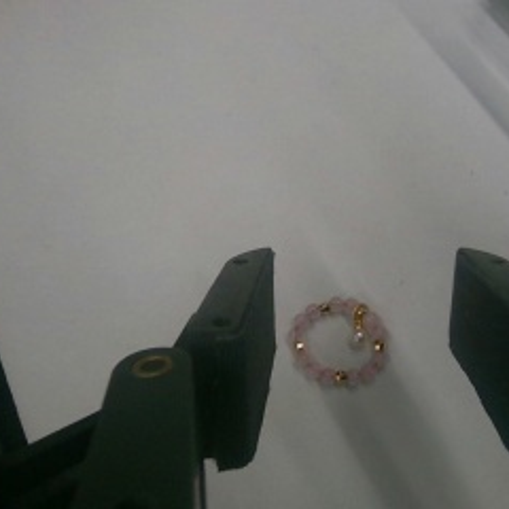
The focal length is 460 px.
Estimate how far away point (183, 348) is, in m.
0.069
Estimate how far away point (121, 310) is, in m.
0.142
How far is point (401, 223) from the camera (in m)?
0.146
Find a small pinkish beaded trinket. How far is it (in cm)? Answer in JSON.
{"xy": [370, 334], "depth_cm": 13.6}
